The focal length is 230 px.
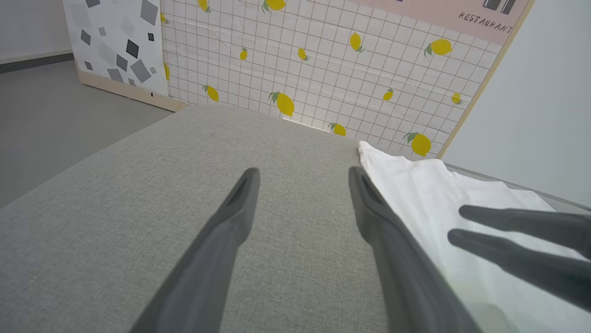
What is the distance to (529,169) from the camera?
1.016 m

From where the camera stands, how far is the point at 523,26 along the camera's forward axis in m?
0.748

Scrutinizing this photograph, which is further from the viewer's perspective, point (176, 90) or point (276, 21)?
point (176, 90)

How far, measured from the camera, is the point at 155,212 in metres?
0.223

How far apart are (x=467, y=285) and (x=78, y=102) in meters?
1.529

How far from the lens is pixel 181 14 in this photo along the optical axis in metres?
0.856

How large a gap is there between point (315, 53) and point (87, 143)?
92.6cm

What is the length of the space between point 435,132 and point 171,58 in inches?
45.05

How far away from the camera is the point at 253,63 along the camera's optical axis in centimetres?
89.8

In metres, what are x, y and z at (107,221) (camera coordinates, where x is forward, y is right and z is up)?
(0.206, -0.179, -0.060)

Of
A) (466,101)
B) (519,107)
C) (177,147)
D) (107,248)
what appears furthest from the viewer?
(519,107)

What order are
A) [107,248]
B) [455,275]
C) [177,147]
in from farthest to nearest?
[177,147]
[455,275]
[107,248]

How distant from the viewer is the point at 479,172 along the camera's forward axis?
107.8cm

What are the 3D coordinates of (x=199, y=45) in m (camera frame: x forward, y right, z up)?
(0.907, -0.392, 0.462)

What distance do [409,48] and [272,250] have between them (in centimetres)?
82.9

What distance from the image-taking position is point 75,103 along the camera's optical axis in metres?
1.030

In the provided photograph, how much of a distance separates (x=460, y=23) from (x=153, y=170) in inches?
36.80

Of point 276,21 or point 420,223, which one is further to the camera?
point 276,21

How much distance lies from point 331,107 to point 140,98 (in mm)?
961

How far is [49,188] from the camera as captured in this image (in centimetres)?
22.8

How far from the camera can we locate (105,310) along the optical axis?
15.4 cm

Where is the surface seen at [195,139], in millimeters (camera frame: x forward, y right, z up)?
(343, -154, 29)

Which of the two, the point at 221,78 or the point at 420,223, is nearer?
the point at 420,223
